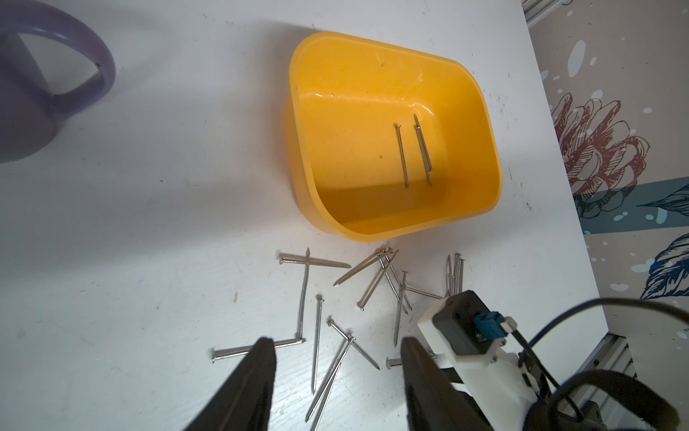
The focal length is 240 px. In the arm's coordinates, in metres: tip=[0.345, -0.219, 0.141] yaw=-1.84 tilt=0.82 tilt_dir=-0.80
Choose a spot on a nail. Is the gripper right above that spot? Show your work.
Nail: pixel (331, 322)
Going straight down, the gripper lands at: (269, 304)
Gap right in the picture ≈ 0.057 m
Gap up in the picture ≈ -0.019 m
Picture right, in the arm's axes = (cos(yaw), sin(yaw)) = (cos(-1.84), sin(-1.84)) = (-0.266, -0.964)
Picture up, in the arm's axes = (-sin(yaw), cos(yaw)) = (0.964, -0.266)
Move = gap right × picture right + gap up × picture up = 0.057 × (-0.266, -0.964) + (-0.019) × (0.964, -0.266) = (-0.033, -0.050) m
Goal = tip + move = (0.345, -0.219) + (-0.033, -0.050) = (0.312, -0.269) m
Distance to move = √((-0.033)² + (-0.050)²) = 0.060 m
Lined up (within 0.02 m)? 0.060 ≥ 0.02, so no
